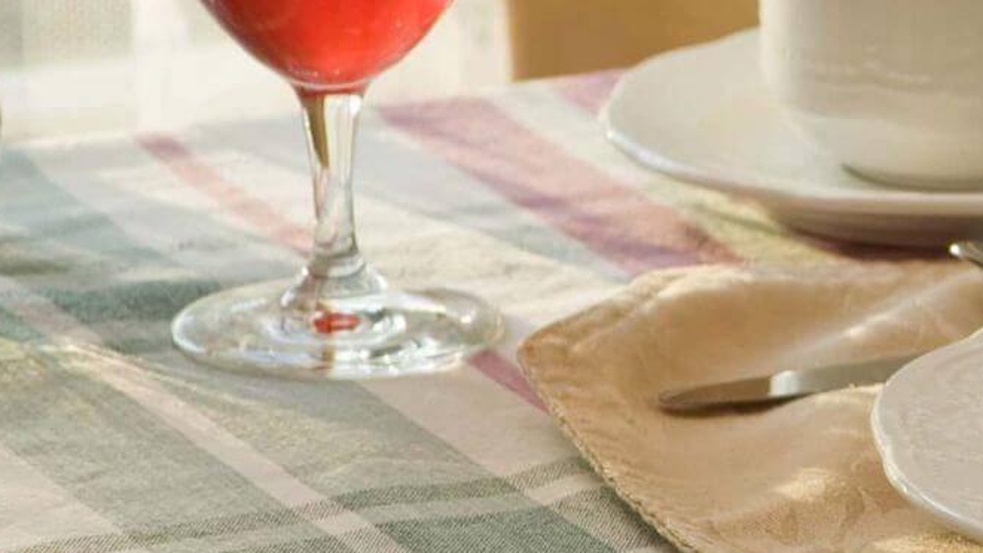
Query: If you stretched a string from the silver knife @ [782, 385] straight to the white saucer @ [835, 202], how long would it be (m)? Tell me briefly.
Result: That's roughly 0.114 m.
